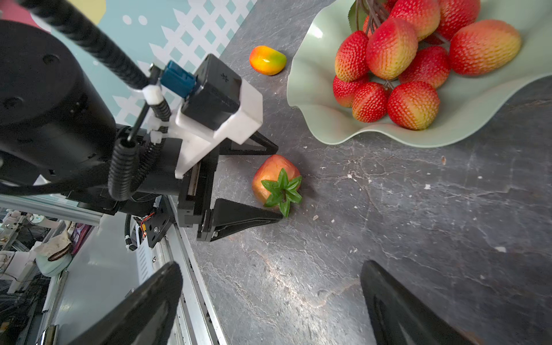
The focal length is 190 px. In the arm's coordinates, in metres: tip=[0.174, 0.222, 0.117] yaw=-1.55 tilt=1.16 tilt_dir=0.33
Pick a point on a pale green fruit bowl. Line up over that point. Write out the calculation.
Pale green fruit bowl: pixel (313, 76)
Going straight down, the gripper lands at: (341, 287)
Error right in the picture ≈ 0.026 m (as if seen from straight overhead; perspective puts the point's pixel left of the landing spot)
Error up in the picture ≈ 0.204 m
Picture right, in the arm's axes = (cos(yaw), sin(yaw)) = (cos(-1.55), sin(-1.55)) = (0.021, -1.000)
Picture up, in the arm's axes = (-sin(yaw), cos(yaw)) = (1.000, 0.021)
Move = error right · picture right + error up · picture up = 0.026 · (0.021, -1.000) + 0.204 · (1.000, 0.021) = (0.205, -0.022) m
Goal = tip + move = (0.174, 0.222) + (0.205, -0.022) = (0.379, 0.200) m
Distance to move = √(0.205² + (-0.022)²) = 0.206 m
Already lined up (within 0.02 m)? 0.206 ≥ 0.02, so no
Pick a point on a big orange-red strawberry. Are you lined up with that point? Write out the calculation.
Big orange-red strawberry: pixel (412, 104)
Going straight down, the gripper lands at: (341, 287)
Error right in the picture ≈ 0.097 m
Error up in the picture ≈ 0.113 m
Picture right, in the arm's axes = (cos(yaw), sin(yaw)) = (cos(-1.55), sin(-1.55)) = (0.021, -1.000)
Picture up, in the arm's axes = (-sin(yaw), cos(yaw)) = (1.000, 0.021)
Move = error right · picture right + error up · picture up = 0.097 · (0.021, -1.000) + 0.113 · (1.000, 0.021) = (0.115, -0.095) m
Goal = tip + move = (0.174, 0.222) + (0.115, -0.095) = (0.289, 0.127) m
Distance to move = √(0.115² + (-0.095)²) = 0.149 m
Lined up (within 0.02 m)? 0.149 ≥ 0.02, so no
